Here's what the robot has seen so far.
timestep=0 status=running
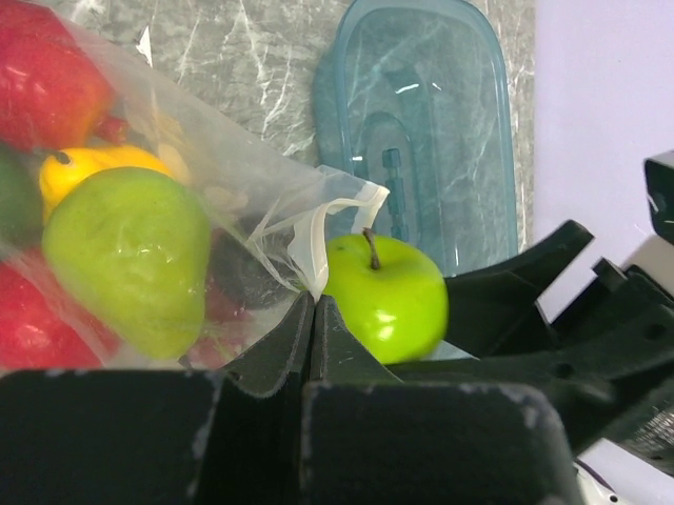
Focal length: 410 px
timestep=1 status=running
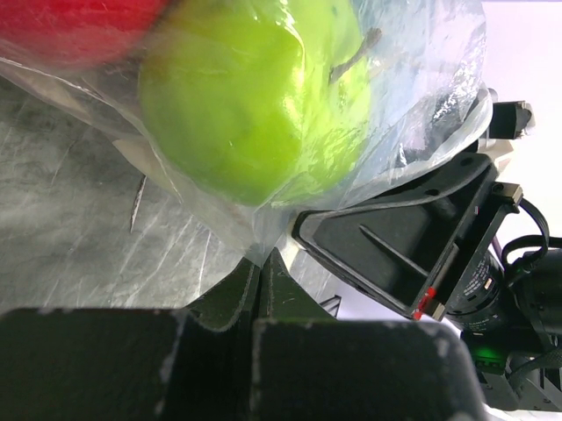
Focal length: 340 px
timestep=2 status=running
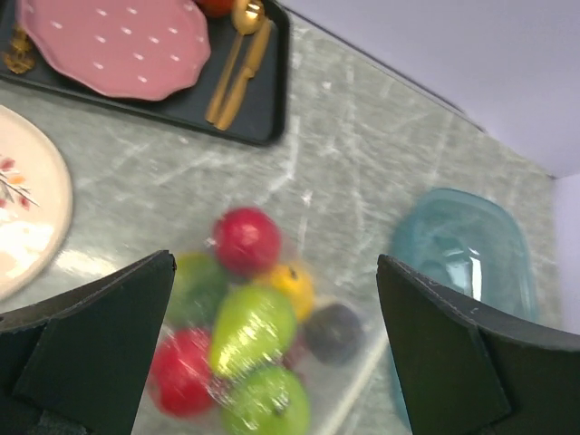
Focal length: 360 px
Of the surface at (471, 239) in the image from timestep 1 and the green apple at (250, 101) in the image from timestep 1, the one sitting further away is the surface at (471, 239) in the image from timestep 1.
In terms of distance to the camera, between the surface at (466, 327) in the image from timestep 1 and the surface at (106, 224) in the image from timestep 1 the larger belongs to the surface at (466, 327) in the image from timestep 1.
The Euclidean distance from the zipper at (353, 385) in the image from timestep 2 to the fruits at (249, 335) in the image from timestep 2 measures 140 mm.
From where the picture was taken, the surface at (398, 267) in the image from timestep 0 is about 195 mm away.
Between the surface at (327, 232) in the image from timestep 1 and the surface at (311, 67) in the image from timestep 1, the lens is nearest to the surface at (311, 67) in the image from timestep 1.
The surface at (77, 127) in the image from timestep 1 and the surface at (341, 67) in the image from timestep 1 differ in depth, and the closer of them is the surface at (341, 67) in the image from timestep 1.
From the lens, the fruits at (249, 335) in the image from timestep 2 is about 307 mm away.
